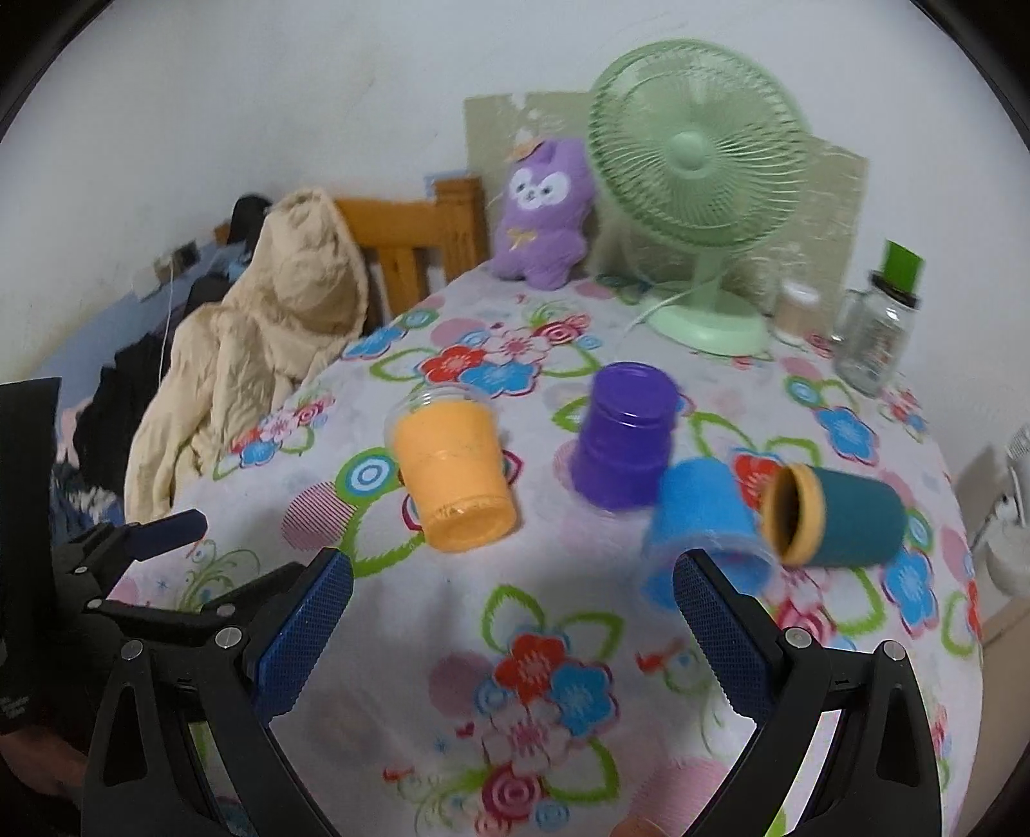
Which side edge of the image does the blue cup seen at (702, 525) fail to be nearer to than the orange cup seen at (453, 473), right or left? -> Left
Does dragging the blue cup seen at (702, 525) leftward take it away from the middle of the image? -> No
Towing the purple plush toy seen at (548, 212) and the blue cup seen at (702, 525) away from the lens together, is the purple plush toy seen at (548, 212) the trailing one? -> No
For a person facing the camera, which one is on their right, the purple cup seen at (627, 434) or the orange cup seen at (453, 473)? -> The orange cup
